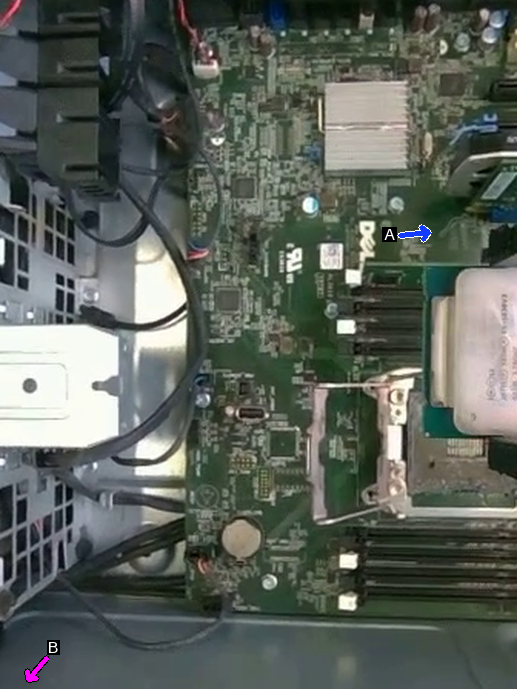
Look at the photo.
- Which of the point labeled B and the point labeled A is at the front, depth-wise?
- The point labeled B
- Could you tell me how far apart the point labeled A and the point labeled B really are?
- 274mm
